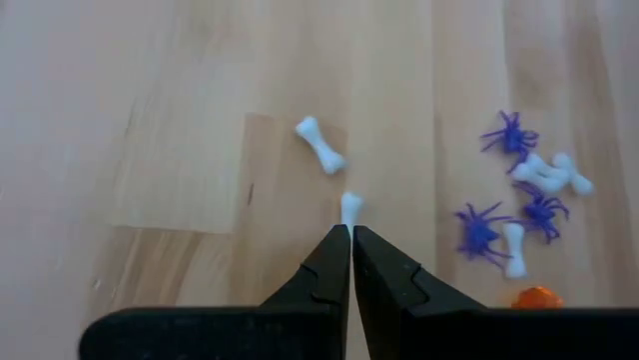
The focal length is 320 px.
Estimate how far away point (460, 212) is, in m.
0.149
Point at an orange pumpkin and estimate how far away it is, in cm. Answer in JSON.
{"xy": [538, 296], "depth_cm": 14.1}
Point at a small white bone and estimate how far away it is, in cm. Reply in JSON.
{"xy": [349, 209], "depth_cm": 13.4}
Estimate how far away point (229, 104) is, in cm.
12.9
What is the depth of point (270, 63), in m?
0.137
